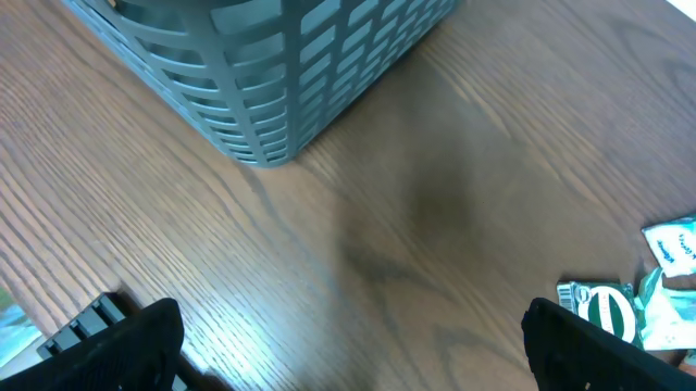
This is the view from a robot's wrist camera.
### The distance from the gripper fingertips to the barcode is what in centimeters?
33.3 centimeters

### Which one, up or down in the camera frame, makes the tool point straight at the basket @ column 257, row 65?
up

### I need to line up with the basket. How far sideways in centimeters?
4.4 centimeters left

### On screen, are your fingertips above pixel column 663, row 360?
yes

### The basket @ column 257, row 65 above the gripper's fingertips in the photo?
yes

